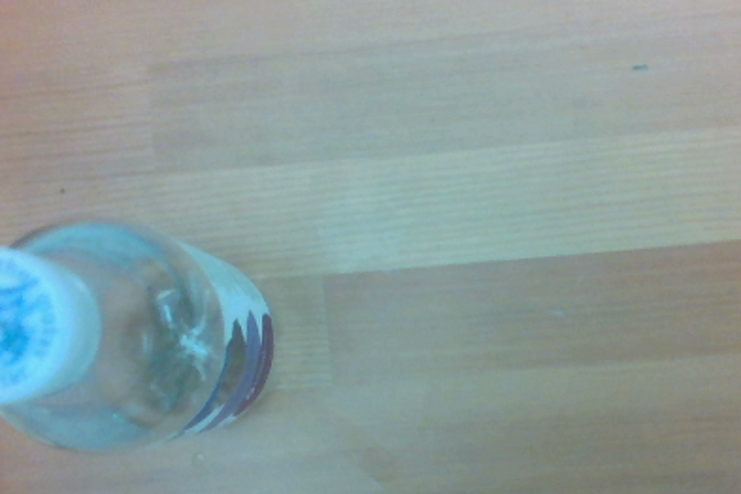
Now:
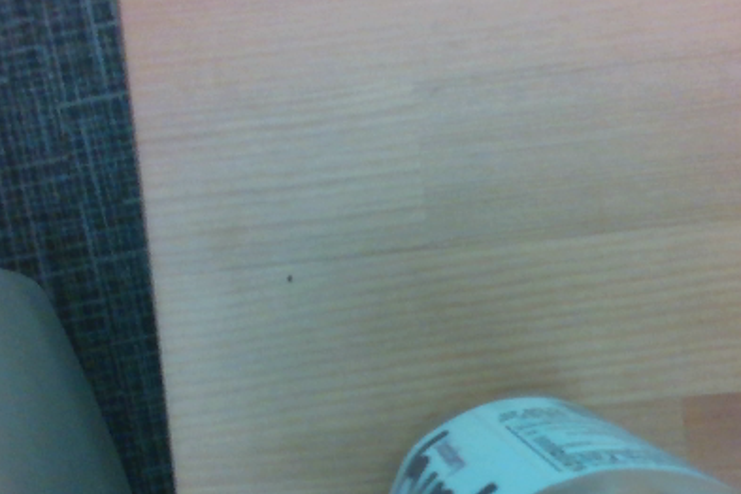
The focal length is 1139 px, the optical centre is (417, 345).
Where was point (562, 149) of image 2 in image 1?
[243, 109]
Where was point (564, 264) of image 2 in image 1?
[243, 184]
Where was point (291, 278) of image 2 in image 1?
[65, 191]
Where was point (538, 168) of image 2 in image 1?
[227, 121]
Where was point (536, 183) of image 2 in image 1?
[226, 131]
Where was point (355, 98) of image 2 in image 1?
[110, 75]
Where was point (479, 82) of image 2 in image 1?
[189, 64]
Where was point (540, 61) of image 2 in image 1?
[229, 52]
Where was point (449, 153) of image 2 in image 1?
[169, 110]
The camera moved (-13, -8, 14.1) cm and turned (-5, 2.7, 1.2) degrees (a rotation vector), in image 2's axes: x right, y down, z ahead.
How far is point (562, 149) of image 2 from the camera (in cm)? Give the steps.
Same point in image 1: (243, 109)
Lens distortion: small
Without the rotation = (243, 109) rotated by (5, -2.7, -1.2) degrees = (177, 5)
Parallax in x = 177 - 562 = -385 px
Pixels from centre = 177 - 417 = -240 px
Depth = (focal length * move right - pixels from centre * move ahead) / parallax = (1139 * (-13) - (-240) * 14.1) / (-385) = (-14807 - (-3384)) / (-385) = -11423 / (-385) = 29.7 cm
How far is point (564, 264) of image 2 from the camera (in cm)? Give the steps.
Same point in image 1: (243, 184)
Lens distortion: small
Without the rotation = (243, 184) rotated by (5, -2.7, -1.2) degrees = (180, 84)
Parallax in x = 180 - 564 = -384 px
Pixels from centre = 180 - 417 = -237 px
Depth = (focal length * move right - pixels from centre * move ahead) / parallax = (1139 * (-13) - (-237) * 14.1) / (-384) = (-14807 - (-3341.7)) / (-384) = -11465.3 / (-384) = 29.9 cm
